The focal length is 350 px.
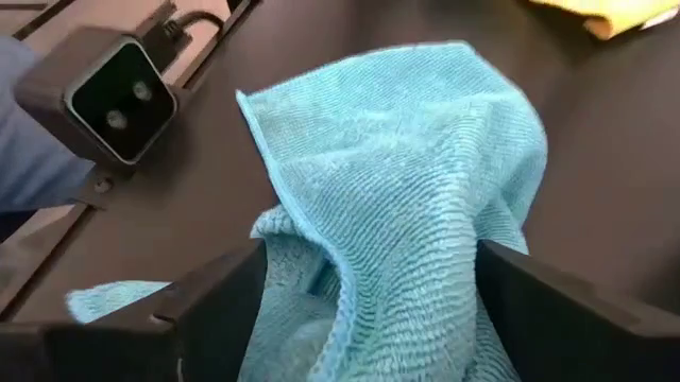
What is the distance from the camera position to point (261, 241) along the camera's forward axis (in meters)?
0.101

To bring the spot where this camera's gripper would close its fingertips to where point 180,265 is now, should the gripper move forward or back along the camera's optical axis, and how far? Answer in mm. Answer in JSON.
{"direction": "forward", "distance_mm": 35}

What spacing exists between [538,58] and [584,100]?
38 millimetres

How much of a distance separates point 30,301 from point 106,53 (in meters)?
0.104

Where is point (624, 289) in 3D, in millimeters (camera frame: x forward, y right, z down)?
(139, 116, 39)

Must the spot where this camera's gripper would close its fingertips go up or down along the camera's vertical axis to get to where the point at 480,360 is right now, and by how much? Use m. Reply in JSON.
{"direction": "down", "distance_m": 0.023}

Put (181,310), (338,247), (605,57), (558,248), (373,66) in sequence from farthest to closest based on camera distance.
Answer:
(605,57), (373,66), (558,248), (338,247), (181,310)

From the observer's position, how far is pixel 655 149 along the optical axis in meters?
0.176

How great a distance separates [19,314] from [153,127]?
0.303ft

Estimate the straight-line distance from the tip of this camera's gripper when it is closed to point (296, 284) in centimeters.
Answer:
3.2

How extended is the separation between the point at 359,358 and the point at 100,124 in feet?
0.447

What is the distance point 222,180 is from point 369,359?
0.119 m

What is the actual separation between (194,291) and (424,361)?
1.94 inches

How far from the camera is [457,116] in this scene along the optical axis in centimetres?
12.0

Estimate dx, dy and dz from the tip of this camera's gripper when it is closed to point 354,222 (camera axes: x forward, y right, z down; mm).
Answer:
(-12, -7, -10)

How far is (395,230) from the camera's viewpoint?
0.090 m

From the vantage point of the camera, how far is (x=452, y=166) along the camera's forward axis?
99 mm

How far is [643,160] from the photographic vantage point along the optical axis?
172 millimetres

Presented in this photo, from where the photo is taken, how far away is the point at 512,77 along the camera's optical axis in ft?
0.660

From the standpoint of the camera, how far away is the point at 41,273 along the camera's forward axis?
144mm

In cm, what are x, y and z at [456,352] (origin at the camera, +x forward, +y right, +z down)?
(7.4, 2.5, 3.5)

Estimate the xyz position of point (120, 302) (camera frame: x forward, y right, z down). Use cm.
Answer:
(10.7, -6.9, 3.4)

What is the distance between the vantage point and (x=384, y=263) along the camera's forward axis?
0.087m

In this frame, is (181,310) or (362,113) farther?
(362,113)

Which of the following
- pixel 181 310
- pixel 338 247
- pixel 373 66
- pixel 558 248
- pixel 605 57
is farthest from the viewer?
pixel 605 57

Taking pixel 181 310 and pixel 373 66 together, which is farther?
pixel 373 66

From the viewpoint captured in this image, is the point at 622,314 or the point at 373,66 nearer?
the point at 622,314
